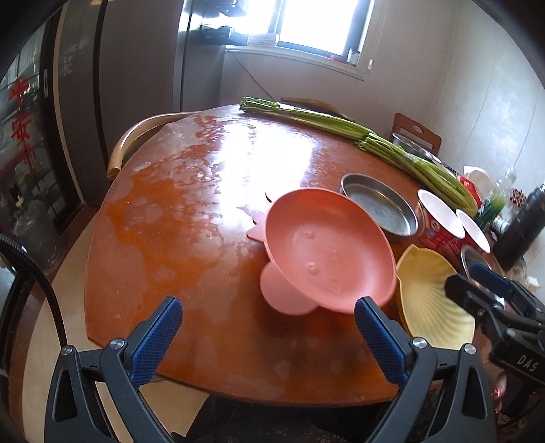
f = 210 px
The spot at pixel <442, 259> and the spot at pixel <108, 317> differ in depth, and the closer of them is the spot at pixel <108, 317>.
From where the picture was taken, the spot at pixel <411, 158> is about 436 mm away.
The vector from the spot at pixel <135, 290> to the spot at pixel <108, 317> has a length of 36 mm.
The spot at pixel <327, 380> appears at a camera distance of 127 mm.
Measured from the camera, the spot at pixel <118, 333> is 116 mm away.
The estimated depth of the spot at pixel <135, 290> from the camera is 145 mm.
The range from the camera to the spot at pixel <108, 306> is 127 mm.
